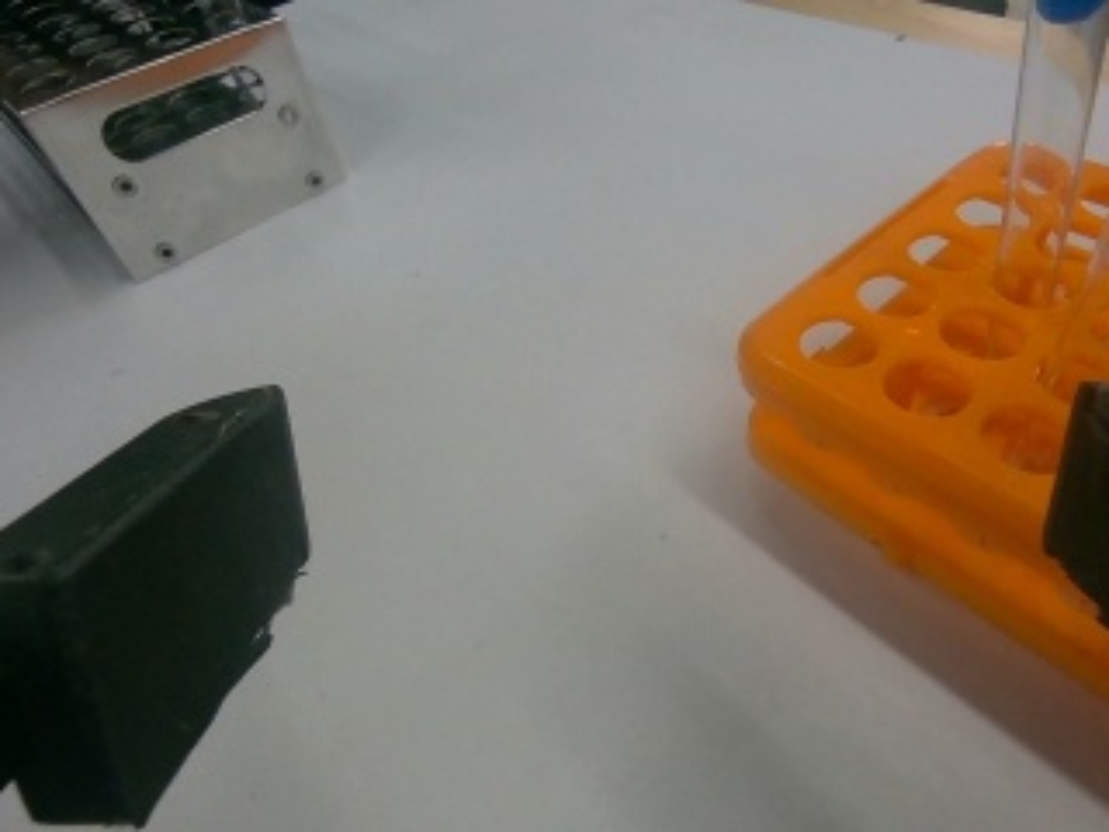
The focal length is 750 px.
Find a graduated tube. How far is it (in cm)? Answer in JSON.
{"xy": [1055, 81], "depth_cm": 14.7}
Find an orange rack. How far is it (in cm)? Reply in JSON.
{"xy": [909, 424], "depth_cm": 15.3}
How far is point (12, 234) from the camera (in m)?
0.351
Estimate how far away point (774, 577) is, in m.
0.187
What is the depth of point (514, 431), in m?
0.230
